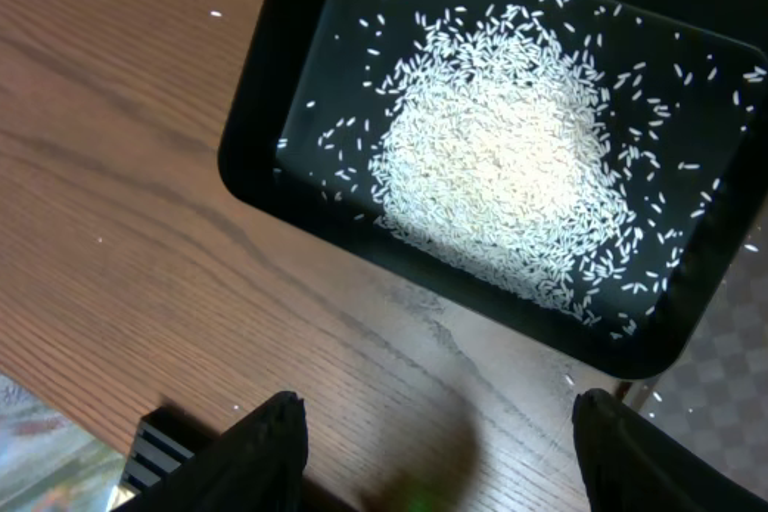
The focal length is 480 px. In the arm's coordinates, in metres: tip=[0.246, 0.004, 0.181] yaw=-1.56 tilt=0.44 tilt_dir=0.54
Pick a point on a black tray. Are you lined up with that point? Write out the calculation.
Black tray: pixel (734, 27)
Spot straight below the gripper: (508, 279)
Gap right in the image ≈ 0.109 m
Gap up in the image ≈ 0.131 m
Image right, in the arm's axes = (cos(yaw), sin(yaw)) = (cos(-1.56), sin(-1.56)) = (0.011, -1.000)
Image up, in the arm's axes = (-sin(yaw), cos(yaw)) = (1.000, 0.011)
Move = gap right × image right + gap up × image up = 0.109 × (0.011, -1.000) + 0.131 × (1.000, 0.011) = (0.132, -0.108) m
New position = tip + move = (0.246, 0.004) + (0.132, -0.108) = (0.378, -0.104) m
Length of the move = √(0.132² + (-0.108)²) = 0.171 m
Lined up (within 0.02 m)? 0.171 ≥ 0.02, so no
